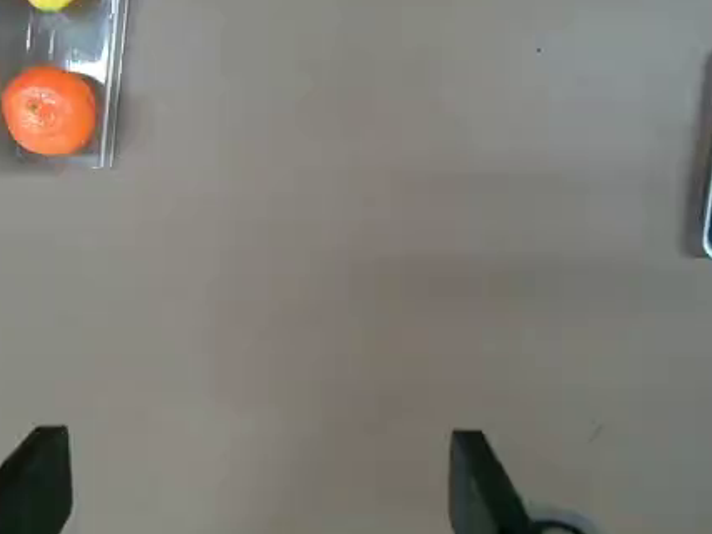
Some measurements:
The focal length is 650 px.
How big is the sideways gap from the hand to the orange, and which way? Measure in mm. Digits only. Positive means right. -201
Please tell me how far I should go up or down in the gripper's own frame to center on the orange. Measure in mm. Digits only. Positive means up. 99
How far forward until the jaws are level with the orange? Measure in mm. Digits only. 381
